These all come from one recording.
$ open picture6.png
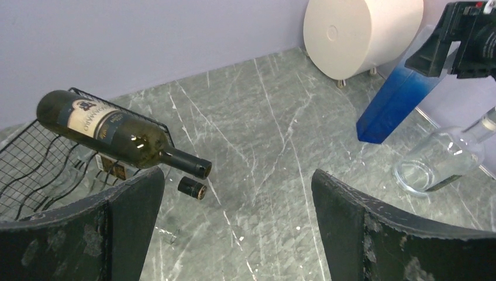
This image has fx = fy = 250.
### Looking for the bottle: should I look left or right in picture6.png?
left

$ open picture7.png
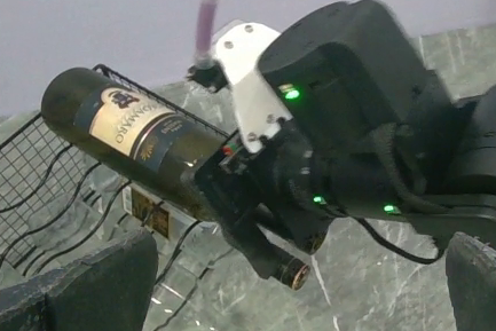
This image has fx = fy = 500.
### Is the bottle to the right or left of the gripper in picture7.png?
left

